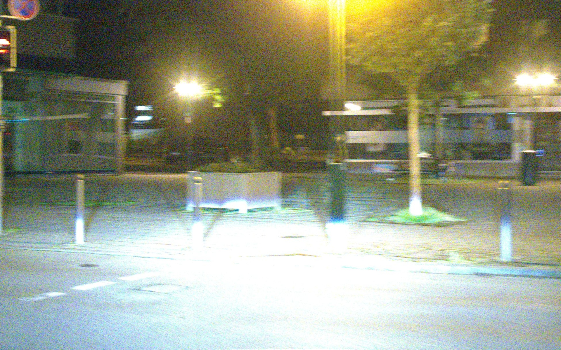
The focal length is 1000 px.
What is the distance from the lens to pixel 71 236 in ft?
45.2

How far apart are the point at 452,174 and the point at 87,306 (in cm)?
2493

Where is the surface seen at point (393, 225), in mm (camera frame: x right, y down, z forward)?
(1815, 853, 15803)

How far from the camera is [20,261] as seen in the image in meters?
11.6

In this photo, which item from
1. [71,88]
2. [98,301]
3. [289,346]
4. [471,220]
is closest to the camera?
[289,346]

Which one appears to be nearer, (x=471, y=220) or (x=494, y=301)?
(x=494, y=301)

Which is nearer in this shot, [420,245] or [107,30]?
[420,245]

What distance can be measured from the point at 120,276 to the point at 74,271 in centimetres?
72

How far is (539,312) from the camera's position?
8.80 meters

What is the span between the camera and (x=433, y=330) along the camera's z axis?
802 centimetres

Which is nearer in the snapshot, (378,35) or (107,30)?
(378,35)

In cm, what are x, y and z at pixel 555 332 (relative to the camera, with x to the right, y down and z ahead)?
(221, 128, 798)

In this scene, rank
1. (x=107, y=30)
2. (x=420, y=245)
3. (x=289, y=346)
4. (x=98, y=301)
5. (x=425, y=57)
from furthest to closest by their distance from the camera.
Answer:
(x=107, y=30) → (x=425, y=57) → (x=420, y=245) → (x=98, y=301) → (x=289, y=346)

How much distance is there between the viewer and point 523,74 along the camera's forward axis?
125 feet

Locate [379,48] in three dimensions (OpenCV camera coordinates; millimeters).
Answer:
(1628, -1967, 16116)

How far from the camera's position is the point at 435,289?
9.91 metres

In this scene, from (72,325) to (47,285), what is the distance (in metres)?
2.11

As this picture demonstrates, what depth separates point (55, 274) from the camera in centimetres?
1070

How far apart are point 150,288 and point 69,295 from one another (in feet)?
2.61

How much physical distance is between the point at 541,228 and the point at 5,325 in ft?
33.4

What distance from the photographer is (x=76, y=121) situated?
114 ft

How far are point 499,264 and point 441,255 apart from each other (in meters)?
0.87

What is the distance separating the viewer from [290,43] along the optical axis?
38.2m
